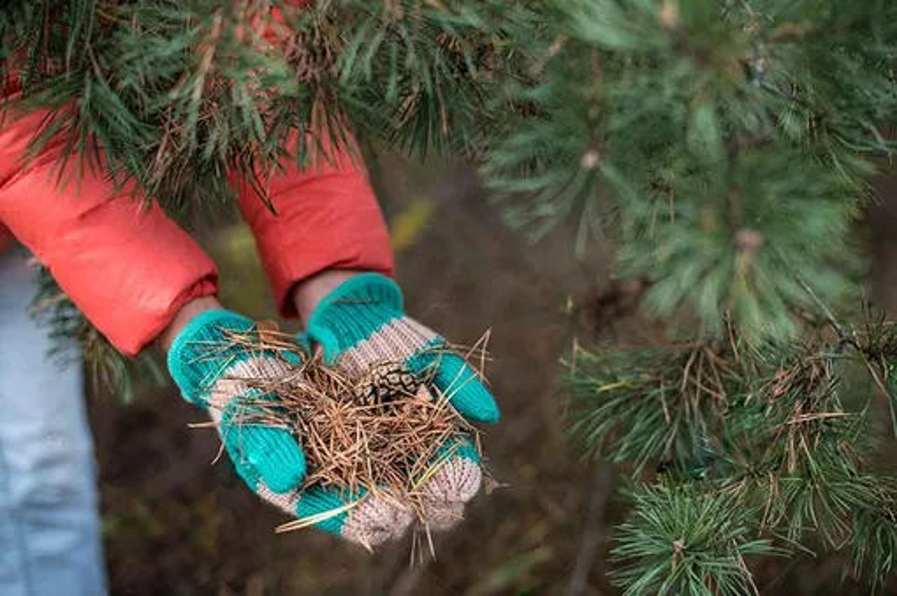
Question: Checking: how far is the knitted mitten at pixel x=412, y=345 from my camera right now? No need to be exact.
Answer: 4 feet.

Question: What depth would a depth sensor at the camera report for the mitten cuff at pixel x=204, y=350? No need to be exact.
Answer: 4 feet.

